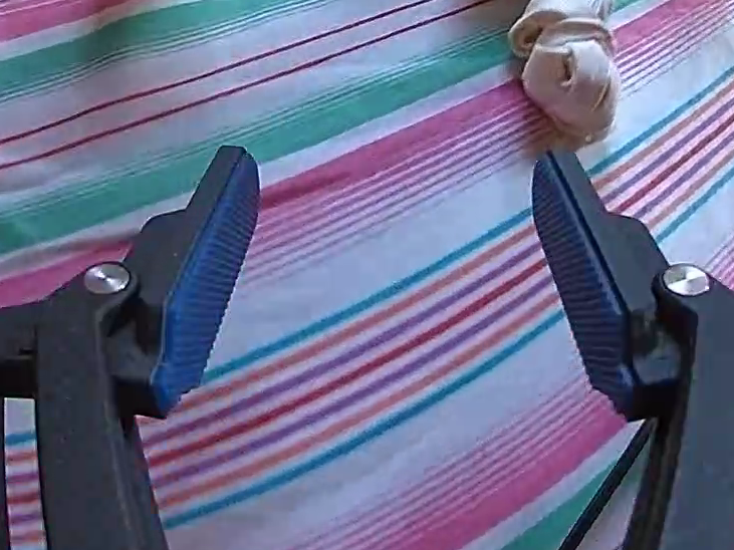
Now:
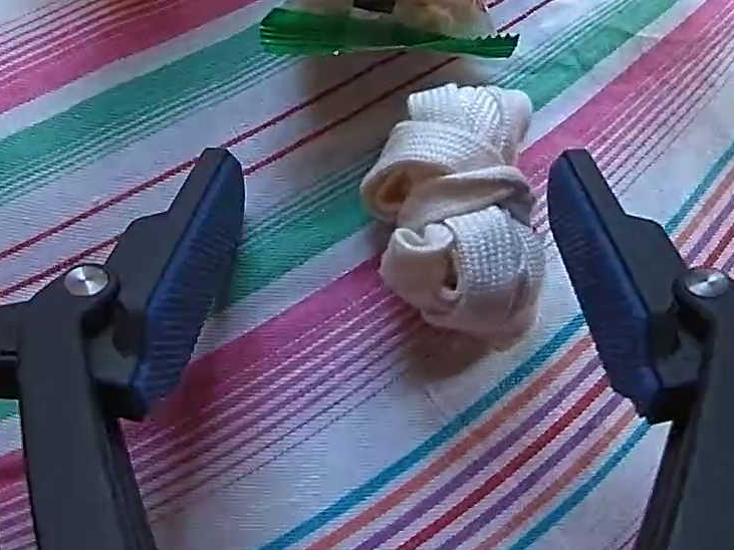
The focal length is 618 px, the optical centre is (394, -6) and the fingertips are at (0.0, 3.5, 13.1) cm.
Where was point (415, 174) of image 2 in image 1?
[549, 21]
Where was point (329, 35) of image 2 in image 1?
out of view
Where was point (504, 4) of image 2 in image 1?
out of view
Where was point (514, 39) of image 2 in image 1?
out of view
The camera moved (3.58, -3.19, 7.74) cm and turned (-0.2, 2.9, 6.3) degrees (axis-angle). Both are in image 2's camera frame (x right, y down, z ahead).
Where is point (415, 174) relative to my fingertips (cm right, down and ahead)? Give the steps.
In image 1: (549, 21)
Lens distortion: small
Without the rotation = (549, 21) rotated by (0.2, -2.9, -6.3) degrees = (518, 3)
Disparity in y = 3 - 174 = -171 px
Pixels from centre = 3 - (-6) = 9 px
Depth = (focal length * move down - pixels from centre * move ahead) / disparity = (618 * (-3.19) - 9 * 7.74) / (-171) = (-1971.42 - 69.66) / (-171) = -2041.08 / (-171) = 11.9 cm
Right of the camera = (x - centre x) * depth / focal length = (415 - 394) * 11.9 / 618 = 0.4 cm
Down from the camera = (y - centre y) * depth / focal length = (174 - (-6)) * 11.9 / 618 = 3.5 cm
From the fingertips = (right, down, depth) - fingertips = (0.4, 3.5, 11.9) - (0.0, 3.5, 13.1) = (0.4, 0.0, -1.2) cm
Would the fingertips close on that exact spot? yes
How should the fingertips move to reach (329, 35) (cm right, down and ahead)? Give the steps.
In image 1: out of view, so can't triangulate
Estimated depth ~ 13.1 cm
Right of the camera = (x - centre x) * depth / focal length = (329 - 394) * 13.1 / 618 = -1.4 cm
Down from the camera = (y - centre y) * depth / focal length = (35 - (-6)) * 13.1 / 618 = 0.9 cm
From the fingertips = (right, down, depth) - fingertips = (-1.4, 0.9, 13.1) - (0.0, 3.5, 13.1) = (-1.4, -2.6, 0.0) cm
Would the fingertips close on that exact spot? no
